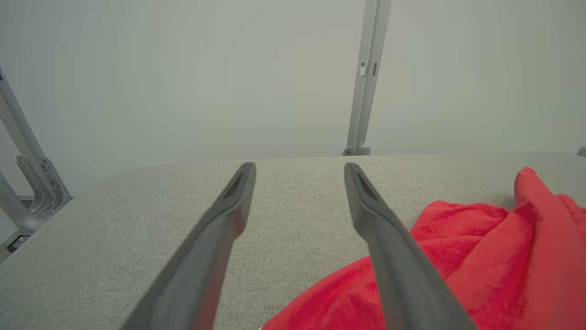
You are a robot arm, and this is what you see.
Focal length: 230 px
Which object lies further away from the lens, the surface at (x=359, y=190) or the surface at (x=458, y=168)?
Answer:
the surface at (x=458, y=168)
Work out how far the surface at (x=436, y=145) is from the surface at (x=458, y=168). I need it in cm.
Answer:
around 44.5 cm
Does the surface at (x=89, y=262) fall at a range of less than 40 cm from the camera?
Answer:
yes
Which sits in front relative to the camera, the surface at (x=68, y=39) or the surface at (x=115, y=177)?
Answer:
the surface at (x=115, y=177)
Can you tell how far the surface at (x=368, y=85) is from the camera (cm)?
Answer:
around 66.0 cm
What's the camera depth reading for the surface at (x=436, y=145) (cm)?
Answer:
around 77.6 cm
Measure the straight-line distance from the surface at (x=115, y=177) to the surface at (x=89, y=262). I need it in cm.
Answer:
around 20.1 cm
